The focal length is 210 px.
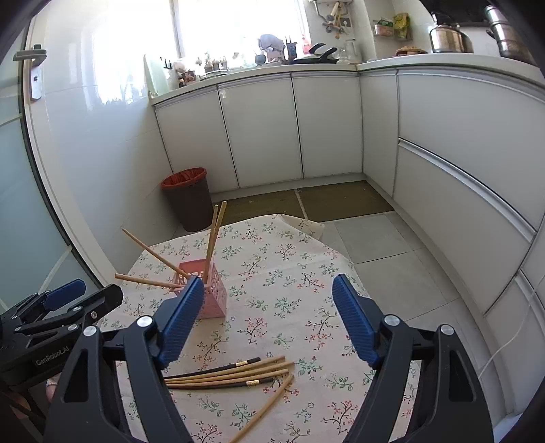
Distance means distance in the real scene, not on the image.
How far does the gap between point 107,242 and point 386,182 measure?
1.318 meters

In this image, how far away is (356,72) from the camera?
89.4cm

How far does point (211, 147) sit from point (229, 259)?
866mm

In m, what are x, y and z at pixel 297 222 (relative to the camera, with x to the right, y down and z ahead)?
(0.091, -0.011, 0.655)

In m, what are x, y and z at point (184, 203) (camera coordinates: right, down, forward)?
(-0.439, -0.112, 1.035)

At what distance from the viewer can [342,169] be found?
126.1cm

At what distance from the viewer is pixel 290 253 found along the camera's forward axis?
0.509 m

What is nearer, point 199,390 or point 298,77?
point 199,390

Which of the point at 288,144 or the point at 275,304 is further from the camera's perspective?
the point at 288,144

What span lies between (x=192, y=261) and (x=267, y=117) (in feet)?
3.162

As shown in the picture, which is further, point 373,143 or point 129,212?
point 373,143

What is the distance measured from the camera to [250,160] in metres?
1.212

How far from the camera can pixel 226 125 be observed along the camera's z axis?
3.532ft

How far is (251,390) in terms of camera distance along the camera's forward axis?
0.253m

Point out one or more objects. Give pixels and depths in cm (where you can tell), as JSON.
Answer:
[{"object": "pink perforated holder", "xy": [213, 290], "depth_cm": 35.0}, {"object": "red liner", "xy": [184, 178]}]

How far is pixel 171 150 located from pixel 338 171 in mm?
1059

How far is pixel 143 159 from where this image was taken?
35.39 inches

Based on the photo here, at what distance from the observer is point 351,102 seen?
3.303 feet
